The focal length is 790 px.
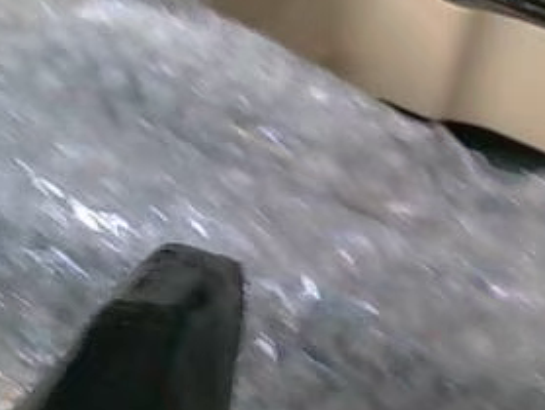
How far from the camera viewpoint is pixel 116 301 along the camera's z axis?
0.080 meters

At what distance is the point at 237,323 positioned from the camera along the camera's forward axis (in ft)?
0.322

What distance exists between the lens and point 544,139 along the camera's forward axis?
1.328 ft

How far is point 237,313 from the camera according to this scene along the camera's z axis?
0.098m

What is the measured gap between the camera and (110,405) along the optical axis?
65 mm

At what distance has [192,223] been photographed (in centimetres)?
13.3

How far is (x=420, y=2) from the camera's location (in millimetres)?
413

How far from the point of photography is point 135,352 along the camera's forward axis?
0.070m
